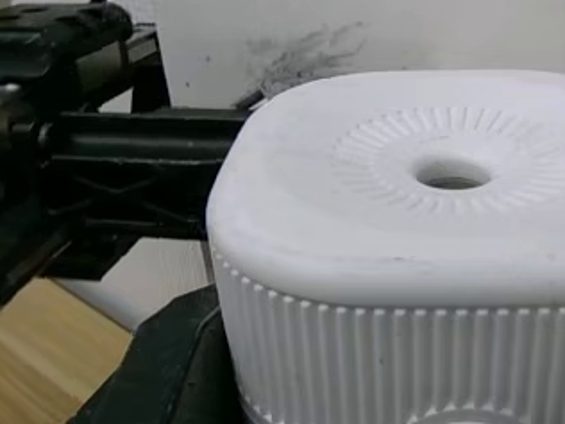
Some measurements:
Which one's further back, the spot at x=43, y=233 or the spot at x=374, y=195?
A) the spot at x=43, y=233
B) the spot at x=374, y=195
A)

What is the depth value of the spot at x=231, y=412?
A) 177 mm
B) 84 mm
B)

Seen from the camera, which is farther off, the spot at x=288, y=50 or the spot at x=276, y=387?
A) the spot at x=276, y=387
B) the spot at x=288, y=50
B)

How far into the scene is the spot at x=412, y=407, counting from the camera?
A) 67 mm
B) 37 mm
A)

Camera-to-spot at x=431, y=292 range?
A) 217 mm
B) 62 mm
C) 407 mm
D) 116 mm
B)

